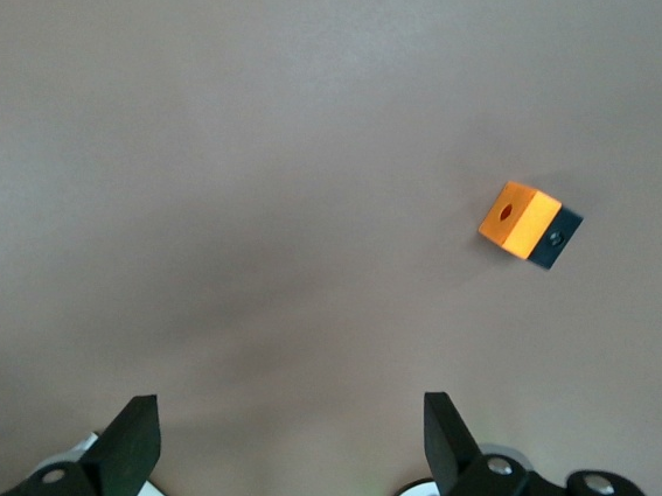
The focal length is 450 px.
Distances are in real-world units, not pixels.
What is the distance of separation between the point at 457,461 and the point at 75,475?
92mm

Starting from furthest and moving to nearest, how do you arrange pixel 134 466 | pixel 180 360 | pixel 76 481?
pixel 180 360, pixel 134 466, pixel 76 481

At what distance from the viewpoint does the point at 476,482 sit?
101 millimetres

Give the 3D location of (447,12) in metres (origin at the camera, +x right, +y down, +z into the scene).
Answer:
(0.129, -0.261, 0.494)

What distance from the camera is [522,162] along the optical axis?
1.800ft

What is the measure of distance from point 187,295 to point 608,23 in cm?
59.3

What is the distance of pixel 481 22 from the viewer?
0.50m

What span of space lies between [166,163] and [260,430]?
38.8 cm

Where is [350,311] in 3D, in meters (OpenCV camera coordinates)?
(0.026, 0.082, 0.596)

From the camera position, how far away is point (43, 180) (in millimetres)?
523

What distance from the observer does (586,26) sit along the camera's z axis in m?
0.51

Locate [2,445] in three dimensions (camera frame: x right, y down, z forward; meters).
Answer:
(-0.461, 0.277, 0.625)

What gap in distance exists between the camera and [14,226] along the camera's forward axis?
0.54 meters

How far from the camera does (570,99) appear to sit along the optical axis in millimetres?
529

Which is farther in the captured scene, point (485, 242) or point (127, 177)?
point (485, 242)

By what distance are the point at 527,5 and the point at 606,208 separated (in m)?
0.27

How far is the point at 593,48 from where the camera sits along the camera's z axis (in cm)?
51.4

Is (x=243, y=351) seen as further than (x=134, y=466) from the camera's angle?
Yes

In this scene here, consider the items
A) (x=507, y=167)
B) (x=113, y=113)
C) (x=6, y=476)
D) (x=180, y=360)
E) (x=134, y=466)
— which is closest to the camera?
(x=134, y=466)

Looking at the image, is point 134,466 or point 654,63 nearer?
point 134,466

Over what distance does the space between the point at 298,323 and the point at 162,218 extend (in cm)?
21.7

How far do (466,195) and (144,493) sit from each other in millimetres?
595

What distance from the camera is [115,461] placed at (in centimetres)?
11.9
